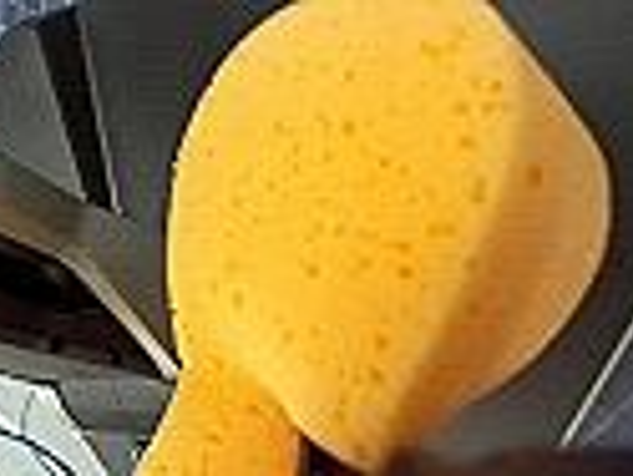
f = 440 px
Looking through the camera, the spot at (x=579, y=58) is about 21.9 cm away.
The range from the camera to the spot at (x=103, y=139) is 38.2 cm.
Measured point to point, the spot at (x=113, y=194) and the spot at (x=159, y=124) are 8.6 cm apart.
